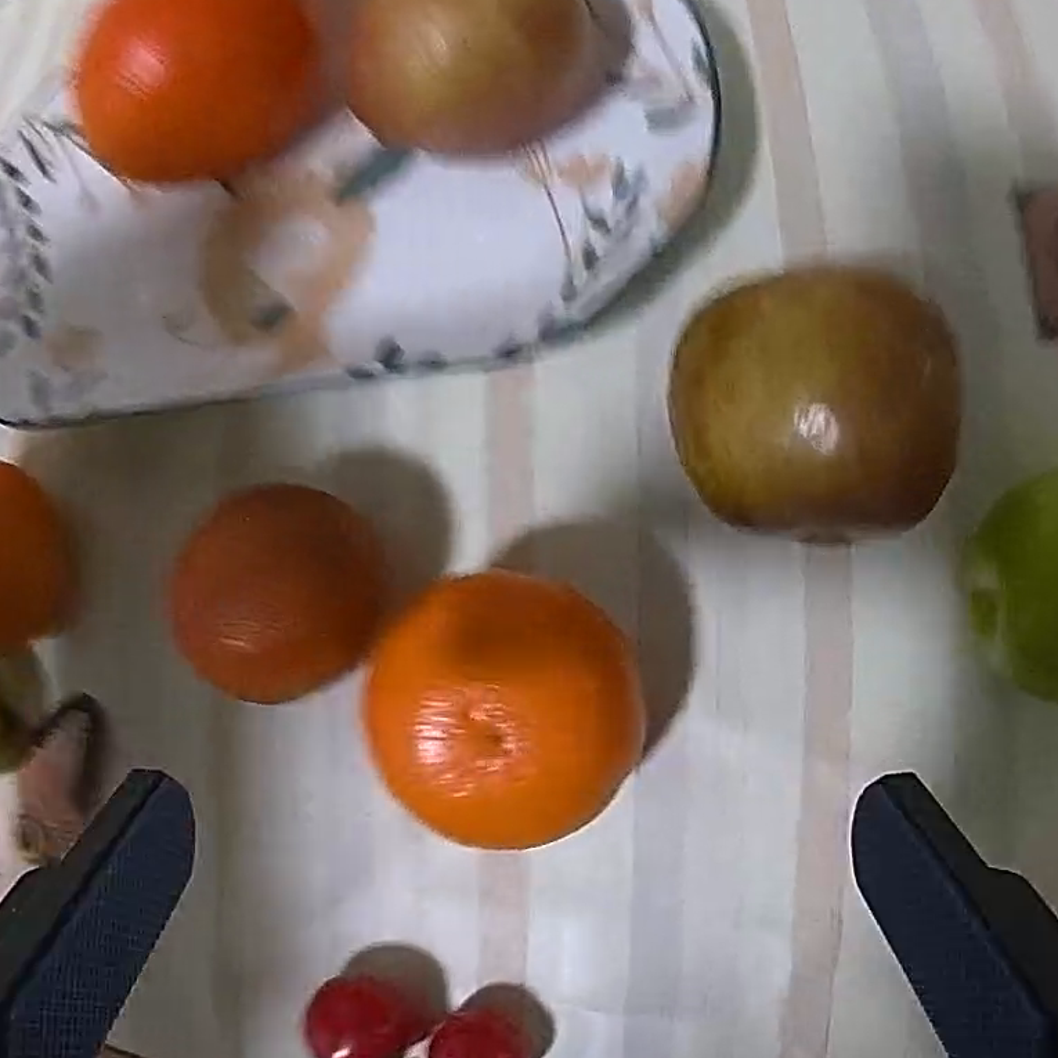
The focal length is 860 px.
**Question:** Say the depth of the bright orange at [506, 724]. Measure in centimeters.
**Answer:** 16.9 cm

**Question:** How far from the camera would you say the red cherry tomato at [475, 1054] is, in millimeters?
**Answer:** 188 mm

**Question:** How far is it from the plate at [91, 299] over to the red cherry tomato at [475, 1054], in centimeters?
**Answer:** 26.6 cm

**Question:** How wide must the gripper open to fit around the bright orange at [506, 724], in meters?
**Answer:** 0.059 m

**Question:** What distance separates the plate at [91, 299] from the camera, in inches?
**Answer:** 10.4 in

